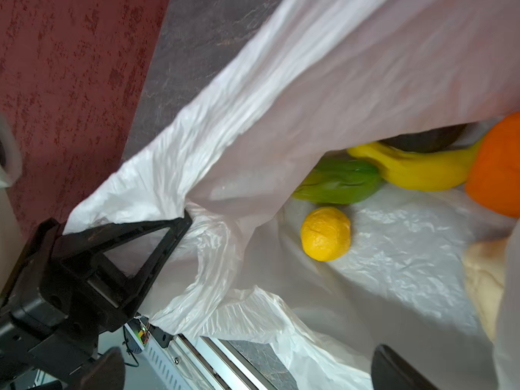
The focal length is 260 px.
> Taking horizontal pixel position as a number rising toward the right, does the banana score lower than the lemon?
no
> Turn this photo 90° to the right: does the banana end up below or above the lemon?
below
> Sweeping your gaze down the frame from its upper edge, which would you notice first, the banana or the lemon?
the banana
